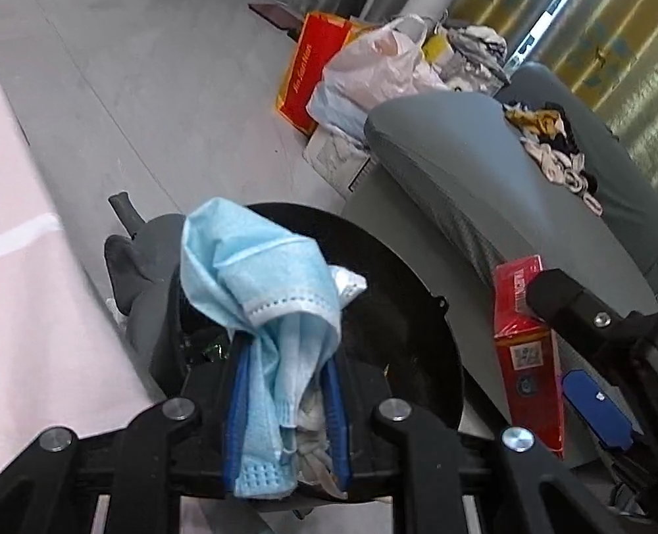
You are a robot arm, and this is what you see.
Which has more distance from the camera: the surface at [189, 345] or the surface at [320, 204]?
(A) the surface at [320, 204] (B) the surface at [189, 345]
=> (A)
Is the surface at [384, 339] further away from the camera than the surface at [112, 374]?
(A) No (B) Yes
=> (B)
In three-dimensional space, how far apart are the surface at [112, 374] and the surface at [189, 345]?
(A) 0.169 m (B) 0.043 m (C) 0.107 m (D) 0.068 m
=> (B)
